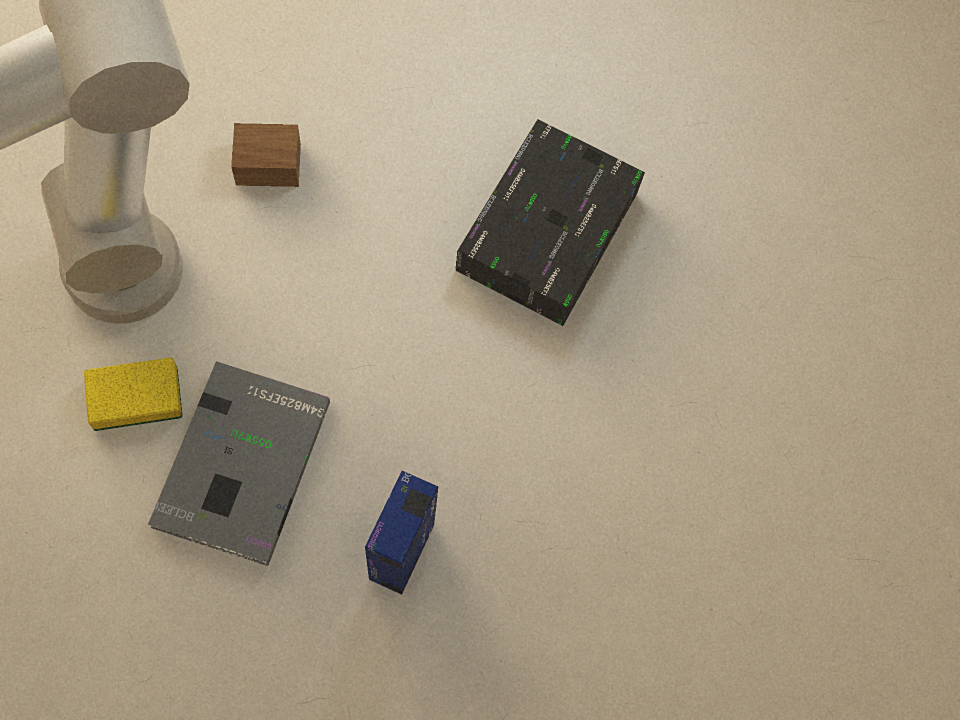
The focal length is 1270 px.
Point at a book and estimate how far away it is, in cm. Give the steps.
Location: (240, 463)
Endpoints: (207, 546), (270, 379)
Span in pixels = √((270 − 207)² + (546 − 379)²) = 178 px
Actual span ≈ 20.7 cm
Depth = focal length × actual span / span in pixels = 1270 × 20.7 / 178 = 147.7 cm
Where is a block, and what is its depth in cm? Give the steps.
Location: (266, 155)
Endpoints: (232, 154), (299, 155)
Span in pixels = √((299 − 232)² + (155 − 154)²) = 67 px
Actual span ≈ 8.2 cm
Depth = focal length × actual span / span in pixels = 1270 × 8.2 / 67 = 155.4 cm
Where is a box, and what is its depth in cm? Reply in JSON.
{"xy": [401, 532], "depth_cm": 127.9}
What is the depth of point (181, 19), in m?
1.68
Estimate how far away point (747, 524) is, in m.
1.49
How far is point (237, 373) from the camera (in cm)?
149.6
